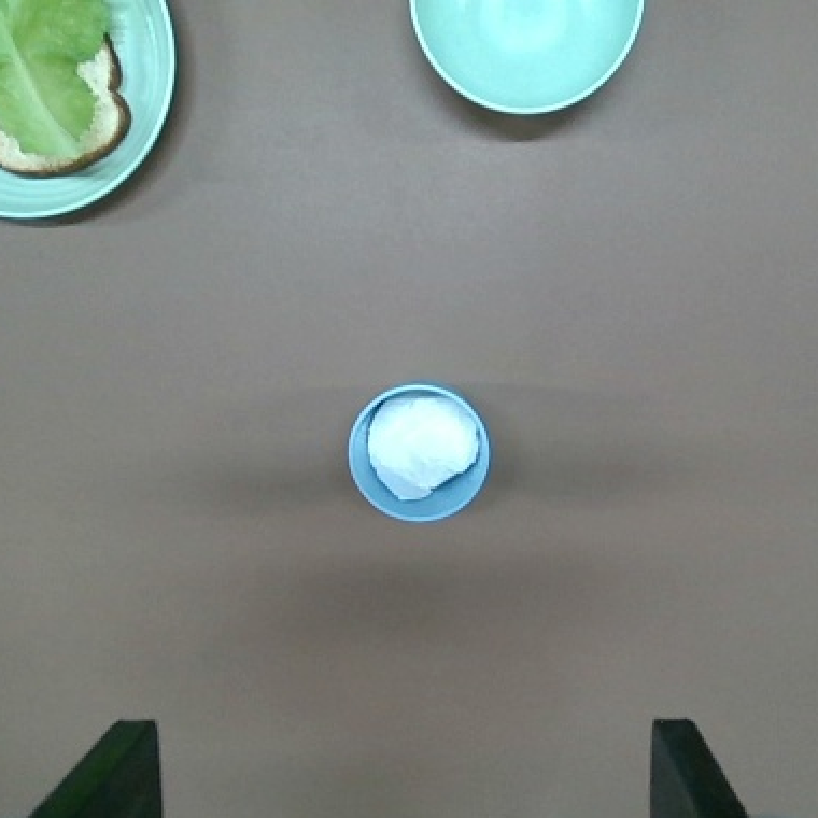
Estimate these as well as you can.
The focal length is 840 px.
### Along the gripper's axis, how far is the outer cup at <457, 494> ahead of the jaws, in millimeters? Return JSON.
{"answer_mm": 339}

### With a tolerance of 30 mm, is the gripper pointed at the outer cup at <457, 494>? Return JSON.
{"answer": true}

